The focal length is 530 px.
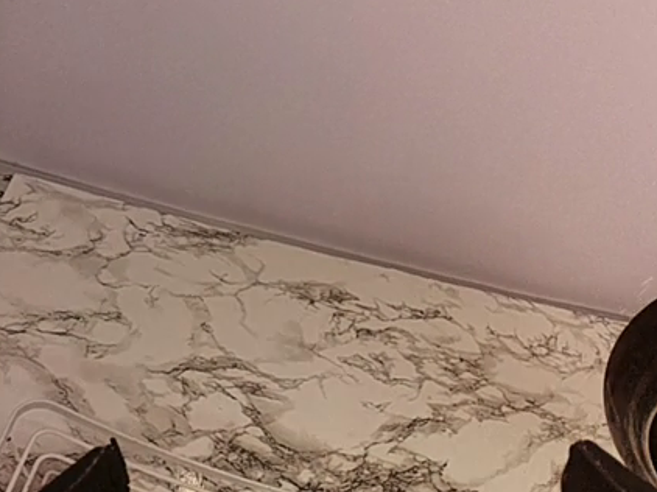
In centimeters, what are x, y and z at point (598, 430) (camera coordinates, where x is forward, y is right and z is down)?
(64.8, 37.9, 26.7)

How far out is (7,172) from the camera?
1.781 feet

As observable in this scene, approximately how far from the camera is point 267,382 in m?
0.503

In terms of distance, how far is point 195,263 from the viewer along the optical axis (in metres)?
0.569

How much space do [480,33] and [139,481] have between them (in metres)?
0.532

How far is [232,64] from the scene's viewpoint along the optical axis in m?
0.505

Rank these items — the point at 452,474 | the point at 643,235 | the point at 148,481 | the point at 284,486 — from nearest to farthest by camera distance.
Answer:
the point at 148,481
the point at 284,486
the point at 452,474
the point at 643,235

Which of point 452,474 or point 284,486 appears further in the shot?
point 452,474

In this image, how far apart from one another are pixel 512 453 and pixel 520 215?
321 mm

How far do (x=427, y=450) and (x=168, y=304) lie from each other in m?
0.307

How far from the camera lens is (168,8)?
0.455 meters

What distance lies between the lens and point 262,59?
1.656 ft

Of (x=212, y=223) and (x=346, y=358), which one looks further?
(x=212, y=223)

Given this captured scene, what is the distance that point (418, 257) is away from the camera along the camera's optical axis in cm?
73.4

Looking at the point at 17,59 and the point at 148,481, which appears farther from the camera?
the point at 17,59

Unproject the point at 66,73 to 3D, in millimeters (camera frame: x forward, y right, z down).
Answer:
(488, -279, -177)

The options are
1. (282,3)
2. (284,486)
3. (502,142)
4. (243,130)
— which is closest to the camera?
(284,486)

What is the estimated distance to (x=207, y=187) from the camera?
61.2cm

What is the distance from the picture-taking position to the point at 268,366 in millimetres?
517

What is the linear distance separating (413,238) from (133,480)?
47.2 cm

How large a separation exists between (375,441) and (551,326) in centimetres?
40.9

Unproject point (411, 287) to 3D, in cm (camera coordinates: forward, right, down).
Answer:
(69.8, 11.1, 5.6)

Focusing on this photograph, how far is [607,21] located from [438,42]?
0.206m
